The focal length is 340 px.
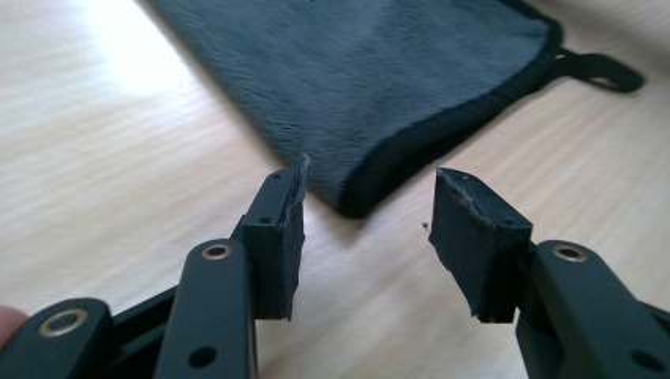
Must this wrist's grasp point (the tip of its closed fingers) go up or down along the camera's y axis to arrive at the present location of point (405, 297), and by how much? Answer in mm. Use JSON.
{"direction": "down", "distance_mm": 28}

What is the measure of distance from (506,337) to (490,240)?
0.061 metres

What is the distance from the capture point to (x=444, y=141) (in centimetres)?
15.5

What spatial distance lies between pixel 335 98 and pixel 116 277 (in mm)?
108

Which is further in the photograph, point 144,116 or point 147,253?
point 144,116

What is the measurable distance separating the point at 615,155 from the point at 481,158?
76mm

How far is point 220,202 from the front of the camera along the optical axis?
0.121 metres

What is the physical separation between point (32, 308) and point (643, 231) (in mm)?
223

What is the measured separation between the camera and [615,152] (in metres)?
0.171

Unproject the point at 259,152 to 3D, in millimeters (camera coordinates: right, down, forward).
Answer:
(-30, -15, 135)

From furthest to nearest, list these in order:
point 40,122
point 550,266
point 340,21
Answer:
point 340,21 > point 40,122 > point 550,266

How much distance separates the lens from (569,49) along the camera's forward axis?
21.3cm

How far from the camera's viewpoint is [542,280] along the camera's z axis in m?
0.063

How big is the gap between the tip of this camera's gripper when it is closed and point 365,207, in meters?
0.015

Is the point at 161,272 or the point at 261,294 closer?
the point at 261,294

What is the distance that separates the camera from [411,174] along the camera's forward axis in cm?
14.2

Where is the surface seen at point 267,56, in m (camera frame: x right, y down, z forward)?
(-0.032, -0.064, 0.162)

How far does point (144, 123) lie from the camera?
0.134 m

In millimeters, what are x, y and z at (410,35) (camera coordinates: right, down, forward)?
(42, -86, 190)

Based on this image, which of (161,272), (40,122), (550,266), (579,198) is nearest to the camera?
(550,266)

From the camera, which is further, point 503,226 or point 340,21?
point 340,21

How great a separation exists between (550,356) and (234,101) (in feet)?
0.449

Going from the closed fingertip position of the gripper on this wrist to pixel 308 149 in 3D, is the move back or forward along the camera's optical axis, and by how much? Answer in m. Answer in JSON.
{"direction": "forward", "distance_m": 0.024}

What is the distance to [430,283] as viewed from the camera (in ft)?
0.386

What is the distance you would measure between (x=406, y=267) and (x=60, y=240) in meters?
0.111

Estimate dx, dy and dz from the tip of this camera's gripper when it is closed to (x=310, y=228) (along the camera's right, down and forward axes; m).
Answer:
(-0.018, 0.006, 0.008)

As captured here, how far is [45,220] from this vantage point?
108mm
